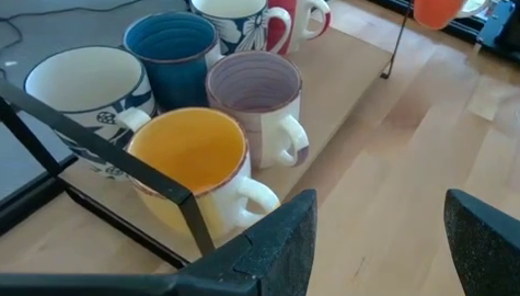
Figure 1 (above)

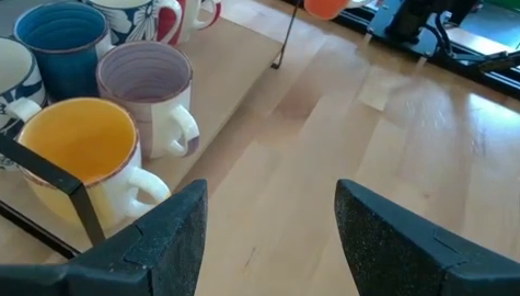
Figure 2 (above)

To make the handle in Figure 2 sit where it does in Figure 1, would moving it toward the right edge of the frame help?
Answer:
yes
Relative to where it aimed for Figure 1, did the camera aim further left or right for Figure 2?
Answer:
right
